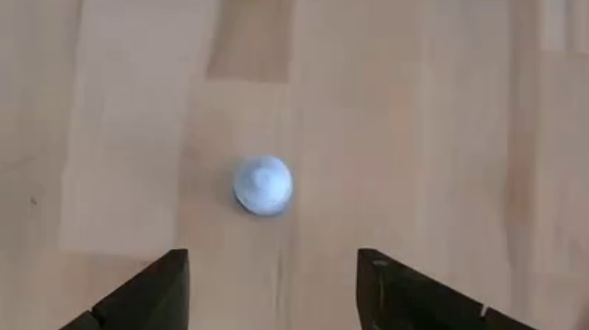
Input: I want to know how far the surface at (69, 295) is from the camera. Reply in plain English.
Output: Maybe 165 mm.
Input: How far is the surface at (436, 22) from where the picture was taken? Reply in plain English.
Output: Somewhere near 193 mm.
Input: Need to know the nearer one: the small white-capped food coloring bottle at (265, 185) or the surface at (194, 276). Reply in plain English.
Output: Going with the small white-capped food coloring bottle at (265, 185).
